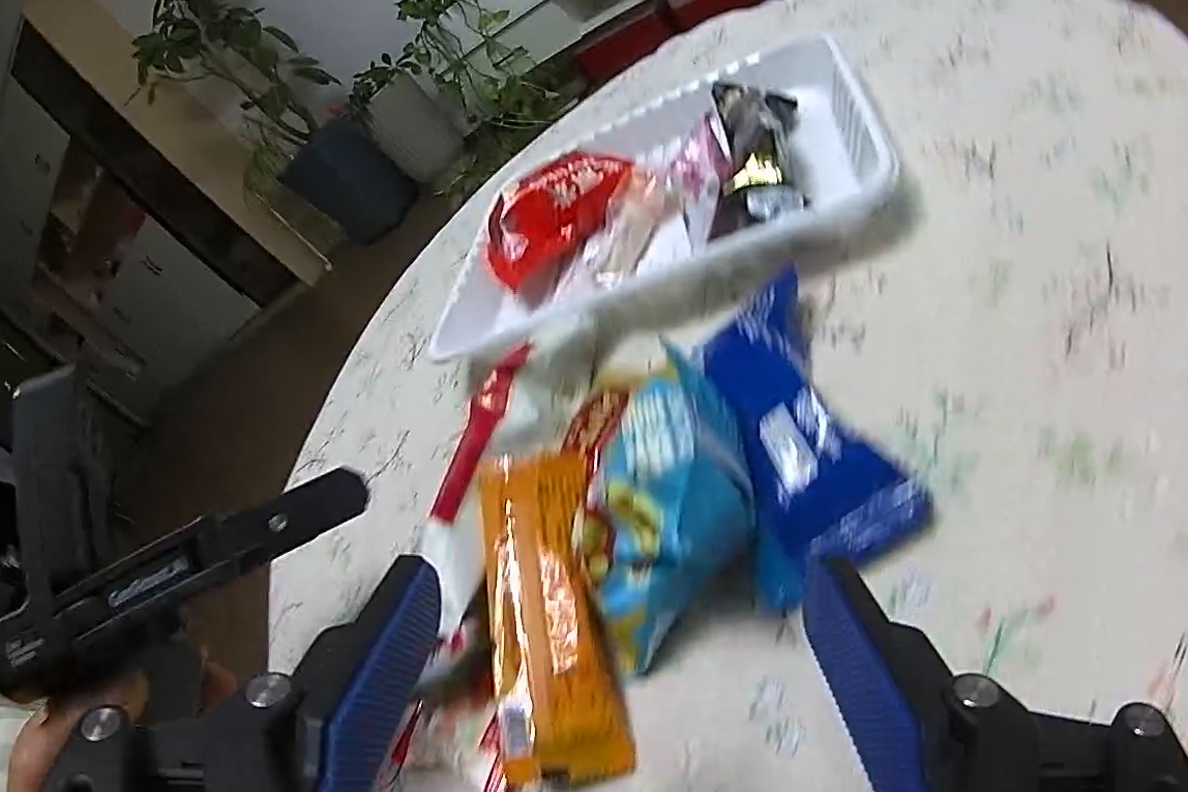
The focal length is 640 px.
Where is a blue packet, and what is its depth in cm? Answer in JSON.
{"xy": [671, 501], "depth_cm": 17.1}
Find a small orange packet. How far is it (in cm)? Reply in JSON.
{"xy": [562, 721], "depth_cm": 18.5}
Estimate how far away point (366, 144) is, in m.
2.28
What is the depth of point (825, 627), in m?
0.10
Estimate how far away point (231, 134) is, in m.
2.45
